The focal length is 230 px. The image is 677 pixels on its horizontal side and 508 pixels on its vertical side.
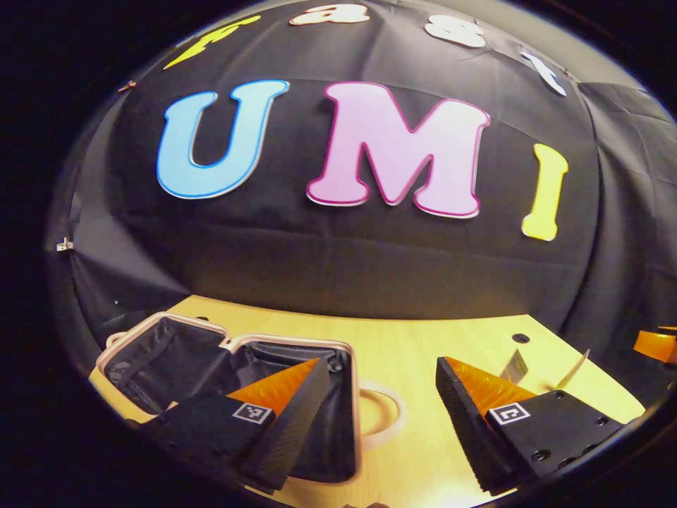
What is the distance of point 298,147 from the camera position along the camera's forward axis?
392 mm

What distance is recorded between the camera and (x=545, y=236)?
0.411 m

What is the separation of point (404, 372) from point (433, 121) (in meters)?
0.580

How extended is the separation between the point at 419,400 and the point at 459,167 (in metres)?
0.520

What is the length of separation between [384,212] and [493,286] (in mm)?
362

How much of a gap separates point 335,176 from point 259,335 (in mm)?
358

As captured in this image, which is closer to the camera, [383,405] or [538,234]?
[383,405]

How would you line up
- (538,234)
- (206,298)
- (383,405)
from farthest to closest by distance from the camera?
(206,298)
(538,234)
(383,405)

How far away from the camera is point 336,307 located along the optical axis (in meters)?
0.525

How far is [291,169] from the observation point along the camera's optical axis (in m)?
0.407

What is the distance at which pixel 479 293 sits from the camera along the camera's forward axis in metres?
0.482

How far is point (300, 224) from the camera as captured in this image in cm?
44.9

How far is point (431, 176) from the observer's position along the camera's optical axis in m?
0.388

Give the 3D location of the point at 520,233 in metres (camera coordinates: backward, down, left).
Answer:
(-0.418, -0.061, -0.438)

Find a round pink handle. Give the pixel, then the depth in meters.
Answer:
[383, 413], 0.279 meters

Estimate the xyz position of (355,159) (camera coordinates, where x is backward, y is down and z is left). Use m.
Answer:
(-0.384, -0.199, -0.024)

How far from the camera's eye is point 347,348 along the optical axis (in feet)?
1.141

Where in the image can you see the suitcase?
(164, 356)
